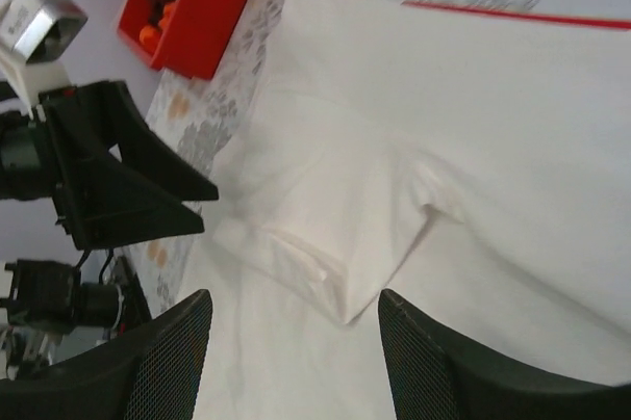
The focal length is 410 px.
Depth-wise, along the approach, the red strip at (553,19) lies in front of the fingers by 5.8 inches.
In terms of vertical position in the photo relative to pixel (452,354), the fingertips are further up.
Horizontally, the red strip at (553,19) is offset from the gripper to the right.
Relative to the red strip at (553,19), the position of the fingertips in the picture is lower.
